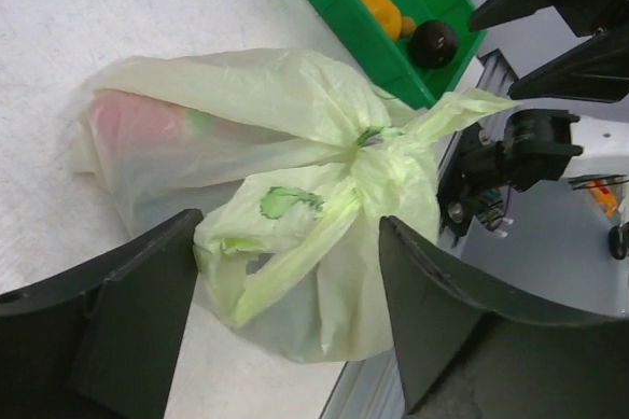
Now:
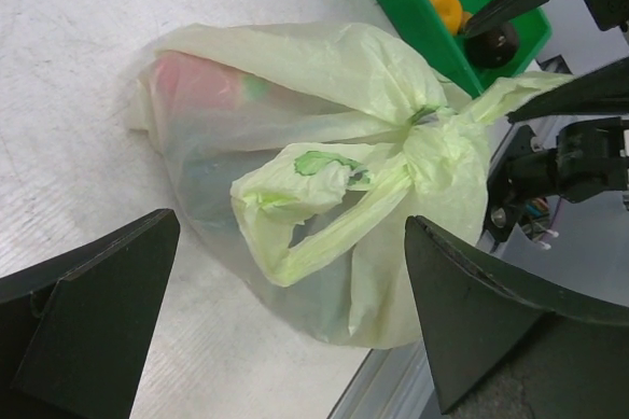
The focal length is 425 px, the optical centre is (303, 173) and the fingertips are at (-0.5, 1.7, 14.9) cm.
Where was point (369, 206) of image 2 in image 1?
[319, 233]
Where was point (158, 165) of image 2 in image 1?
[109, 206]
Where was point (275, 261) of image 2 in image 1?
[232, 303]
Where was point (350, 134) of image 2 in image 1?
[298, 161]
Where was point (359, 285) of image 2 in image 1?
[327, 304]
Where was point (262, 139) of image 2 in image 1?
[212, 174]
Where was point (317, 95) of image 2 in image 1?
[262, 125]
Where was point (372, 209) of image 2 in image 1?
[322, 236]
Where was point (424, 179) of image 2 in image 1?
[373, 202]
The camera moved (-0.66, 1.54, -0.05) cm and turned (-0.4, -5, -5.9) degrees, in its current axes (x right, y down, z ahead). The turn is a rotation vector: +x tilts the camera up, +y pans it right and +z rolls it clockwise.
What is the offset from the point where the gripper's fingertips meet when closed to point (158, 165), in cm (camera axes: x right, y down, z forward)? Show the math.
Match in image 1: (109, 206)
Lens distortion: small
Corrected for the turn = (109, 206) rotated by (0.4, 5, 5.9) degrees = (150, 184)
Shift in y = 184 - 165 = 19 px
Pixels from centre = 184 - 173 = 11 px
Depth = (focal length · move down - pixels from centre · move ahead) / shift = (425 · 1.54 - 11 · (-0.05)) / 19 = (654.5 - (-0.55)) / 19 = 655.05 / 19 = 34.5 cm
Right of the camera = (x - centre x) · depth / focal length = (158 - 303) · 34.5 / 425 = -11.8 cm
Down from the camera = (y - centre y) · depth / focal length = (165 - 173) · 34.5 / 425 = -0.6 cm
Offset = (right, down, depth) - fingertips = (-11.8, -0.6, 34.5) - (-0.5, 1.7, 14.9) = (-11.3, -2.3, 19.6) cm
Between the fingers? no
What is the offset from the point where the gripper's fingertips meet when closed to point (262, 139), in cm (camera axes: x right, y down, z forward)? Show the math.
Match in image 1: (212, 174)
Lens distortion: small
Corrected for the turn = (212, 174) rotated by (0.4, 5, 5.9) degrees = (251, 164)
Shift in y = 164 - 139 = 25 px
Pixels from centre = 164 - 173 = -9 px
Depth = (focal length · move down - pixels from centre · move ahead) / shift = (425 · 1.54 - (-9) · (-0.05)) / 25 = (654.5 - 0.45) / 25 = 654.05 / 25 = 26.2 cm
Right of the camera = (x - centre x) · depth / focal length = (262 - 303) · 26.2 / 425 = -2.5 cm
Down from the camera = (y - centre y) · depth / focal length = (139 - 173) · 26.2 / 425 = -2.1 cm
Offset = (right, down, depth) - fingertips = (-2.5, -2.1, 26.2) - (-0.5, 1.7, 14.9) = (-2.0, -3.8, 11.3) cm
Between the fingers? no
